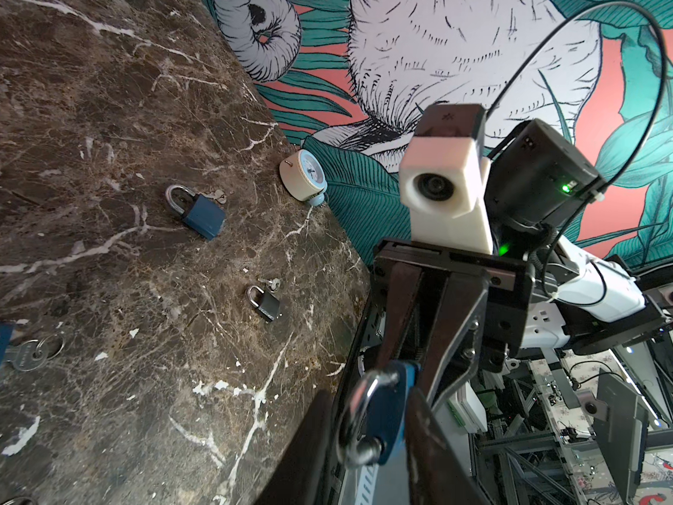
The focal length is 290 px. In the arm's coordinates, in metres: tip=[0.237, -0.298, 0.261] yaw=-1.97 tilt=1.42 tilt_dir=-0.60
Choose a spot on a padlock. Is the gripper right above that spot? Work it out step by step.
Padlock: at (205, 215)
Where the gripper would land: (53, 504)
Error right in the picture ≈ -0.020 m, ignoring height (the point only appears right of the landing spot because of the viewpoint)
Error up in the picture ≈ 0.254 m
Picture right, in the arm's axes = (cos(yaw), sin(yaw)) = (cos(-1.97), sin(-1.97)) = (-0.389, -0.921)
Picture up, in the arm's axes = (-sin(yaw), cos(yaw)) = (0.921, -0.389)
Move = error right * picture right + error up * picture up = -0.020 * (-0.389, -0.921) + 0.254 * (0.921, -0.389) = (0.242, -0.080) m
Target = tip + move = (0.237, -0.298) + (0.242, -0.080) = (0.479, -0.378) m
Length of the move = sqrt(0.242^2 + (-0.080)^2) = 0.255 m
Lined up (within 0.02 m)? 0.255 >= 0.02, so no
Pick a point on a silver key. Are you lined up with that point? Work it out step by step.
Silver key: at (24, 356)
Where the gripper would land: (53, 504)
Error right in the picture ≈ -0.066 m
Error up in the picture ≈ 0.063 m
Picture right, in the arm's axes = (cos(yaw), sin(yaw)) = (cos(-1.97), sin(-1.97)) = (-0.389, -0.921)
Picture up, in the arm's axes = (-sin(yaw), cos(yaw)) = (0.921, -0.389)
Move = error right * picture right + error up * picture up = -0.066 * (-0.389, -0.921) + 0.063 * (0.921, -0.389) = (0.084, 0.036) m
Target = tip + move = (0.237, -0.298) + (0.084, 0.036) = (0.321, -0.262) m
Length of the move = sqrt(0.084^2 + 0.036^2) = 0.091 m
Lined up (within 0.02 m)? 0.091 >= 0.02, so no
